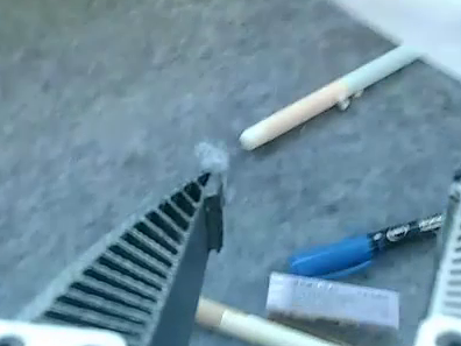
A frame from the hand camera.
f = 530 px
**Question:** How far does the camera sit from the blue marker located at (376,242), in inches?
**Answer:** 10.3 in.

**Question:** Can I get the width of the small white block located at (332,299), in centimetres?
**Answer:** 1.7 cm.

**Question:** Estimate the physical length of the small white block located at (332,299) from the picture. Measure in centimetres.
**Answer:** 5.8 cm.

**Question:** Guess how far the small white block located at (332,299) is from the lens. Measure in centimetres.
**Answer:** 24.2 cm.

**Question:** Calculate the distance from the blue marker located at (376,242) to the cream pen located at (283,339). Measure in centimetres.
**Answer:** 6.6 cm.

